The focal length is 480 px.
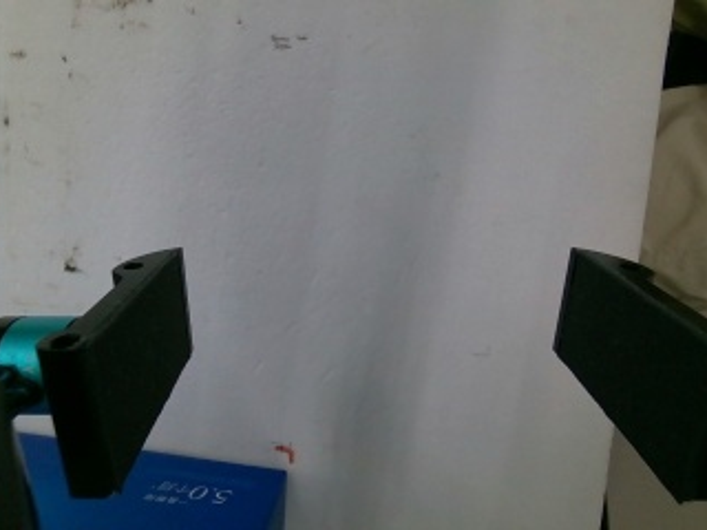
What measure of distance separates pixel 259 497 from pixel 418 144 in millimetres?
168

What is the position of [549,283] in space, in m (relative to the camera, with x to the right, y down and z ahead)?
(0.085, 0.008, 0.213)

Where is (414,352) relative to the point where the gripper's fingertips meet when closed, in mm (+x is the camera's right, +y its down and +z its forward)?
(23, 32, 105)

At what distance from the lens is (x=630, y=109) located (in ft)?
0.676

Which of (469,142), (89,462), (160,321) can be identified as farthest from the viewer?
(469,142)

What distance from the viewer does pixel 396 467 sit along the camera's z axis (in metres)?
0.223

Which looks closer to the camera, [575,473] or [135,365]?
[135,365]

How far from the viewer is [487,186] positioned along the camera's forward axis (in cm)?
21.1

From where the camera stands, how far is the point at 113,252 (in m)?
0.223

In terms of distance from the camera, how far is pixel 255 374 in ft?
0.733

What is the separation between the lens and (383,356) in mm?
220

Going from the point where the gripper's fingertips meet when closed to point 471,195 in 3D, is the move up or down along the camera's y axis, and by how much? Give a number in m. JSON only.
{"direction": "up", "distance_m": 0.038}

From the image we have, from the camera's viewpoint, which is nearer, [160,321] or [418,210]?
[160,321]

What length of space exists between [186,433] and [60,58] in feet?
0.615

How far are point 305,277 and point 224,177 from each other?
5.9 cm

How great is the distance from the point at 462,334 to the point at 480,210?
5.5 centimetres

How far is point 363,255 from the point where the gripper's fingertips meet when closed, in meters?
0.103

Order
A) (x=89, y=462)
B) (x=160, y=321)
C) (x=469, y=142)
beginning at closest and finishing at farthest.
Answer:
(x=89, y=462), (x=160, y=321), (x=469, y=142)

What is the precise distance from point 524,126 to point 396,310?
9.7 cm

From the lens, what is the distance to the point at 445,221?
21.4 cm

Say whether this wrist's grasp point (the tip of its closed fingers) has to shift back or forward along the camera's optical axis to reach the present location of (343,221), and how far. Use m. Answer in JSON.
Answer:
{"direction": "forward", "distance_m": 0.102}

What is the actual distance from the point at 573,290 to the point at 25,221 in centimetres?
24.0

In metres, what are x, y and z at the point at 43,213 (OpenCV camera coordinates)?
(-0.150, -0.025, 0.223)

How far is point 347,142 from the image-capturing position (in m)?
0.213

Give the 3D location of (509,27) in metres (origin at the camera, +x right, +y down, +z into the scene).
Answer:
(0.066, -0.101, 0.206)

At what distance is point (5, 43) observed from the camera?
218 millimetres

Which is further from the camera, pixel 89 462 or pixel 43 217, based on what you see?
pixel 43 217
